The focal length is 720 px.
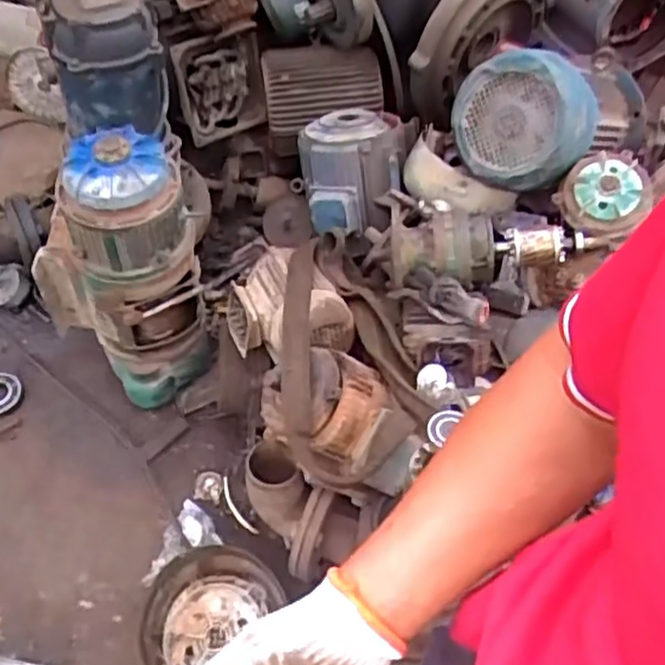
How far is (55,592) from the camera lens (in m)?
1.32

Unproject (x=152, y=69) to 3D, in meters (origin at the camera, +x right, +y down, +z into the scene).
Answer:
(-0.323, -0.474, 1.280)

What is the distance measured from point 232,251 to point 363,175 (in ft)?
1.46

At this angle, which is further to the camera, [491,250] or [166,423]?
[166,423]

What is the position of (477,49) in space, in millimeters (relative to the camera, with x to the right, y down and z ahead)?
(270, -526, 1328)

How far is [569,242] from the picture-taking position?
3.910 feet

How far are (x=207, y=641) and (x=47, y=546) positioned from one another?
0.36m

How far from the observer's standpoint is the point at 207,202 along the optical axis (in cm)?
172.7

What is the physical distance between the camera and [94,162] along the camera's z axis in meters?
1.11

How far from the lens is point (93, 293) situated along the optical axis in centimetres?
126.2

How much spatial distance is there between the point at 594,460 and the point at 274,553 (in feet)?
3.28

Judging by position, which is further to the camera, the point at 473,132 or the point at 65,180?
the point at 473,132

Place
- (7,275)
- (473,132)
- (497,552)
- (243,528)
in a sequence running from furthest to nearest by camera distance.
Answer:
(7,275)
(243,528)
(473,132)
(497,552)

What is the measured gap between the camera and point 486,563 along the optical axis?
0.49 meters

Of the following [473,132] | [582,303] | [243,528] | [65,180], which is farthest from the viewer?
[243,528]

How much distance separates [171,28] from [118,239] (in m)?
0.68

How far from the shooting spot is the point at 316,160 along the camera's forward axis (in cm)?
145.8

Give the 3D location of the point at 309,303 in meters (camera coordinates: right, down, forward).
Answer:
(-0.042, -0.052, 1.283)

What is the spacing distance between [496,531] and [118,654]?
1.05 m

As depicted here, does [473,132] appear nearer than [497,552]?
No

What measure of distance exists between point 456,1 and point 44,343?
1141mm

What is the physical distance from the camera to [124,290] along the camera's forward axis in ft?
4.11

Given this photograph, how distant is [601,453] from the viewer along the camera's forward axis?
1.536 feet
